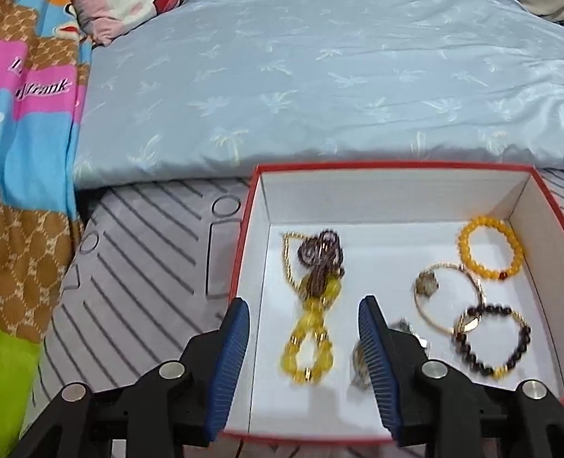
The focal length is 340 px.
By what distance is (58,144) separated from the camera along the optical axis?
324 mm

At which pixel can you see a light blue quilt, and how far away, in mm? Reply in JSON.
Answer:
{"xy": [358, 66], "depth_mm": 405}

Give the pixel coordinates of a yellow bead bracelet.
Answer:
[491,247]

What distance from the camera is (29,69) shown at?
385 millimetres

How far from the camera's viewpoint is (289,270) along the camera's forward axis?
0.257m

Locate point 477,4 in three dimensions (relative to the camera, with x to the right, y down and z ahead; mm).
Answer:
(516, -599, 655)

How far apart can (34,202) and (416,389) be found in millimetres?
379

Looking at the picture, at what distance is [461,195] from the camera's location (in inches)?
9.84

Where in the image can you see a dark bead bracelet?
(494,341)

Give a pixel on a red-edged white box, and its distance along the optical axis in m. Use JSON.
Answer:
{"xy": [391, 194], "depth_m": 0.257}

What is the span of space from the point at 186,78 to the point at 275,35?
7.36 inches

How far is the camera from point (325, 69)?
403mm

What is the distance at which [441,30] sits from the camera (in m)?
0.520

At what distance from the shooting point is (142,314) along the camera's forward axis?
0.796 ft

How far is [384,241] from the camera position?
268mm

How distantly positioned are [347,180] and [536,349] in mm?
195

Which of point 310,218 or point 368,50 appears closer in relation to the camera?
point 310,218

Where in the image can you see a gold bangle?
(447, 294)

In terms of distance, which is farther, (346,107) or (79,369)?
(346,107)

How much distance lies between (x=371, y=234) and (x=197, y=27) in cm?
55.8

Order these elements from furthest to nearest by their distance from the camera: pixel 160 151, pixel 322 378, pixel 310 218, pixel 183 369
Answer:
pixel 160 151
pixel 310 218
pixel 322 378
pixel 183 369

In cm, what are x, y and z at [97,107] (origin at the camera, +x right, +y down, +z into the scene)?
(-25.5, -16.3, 39.8)
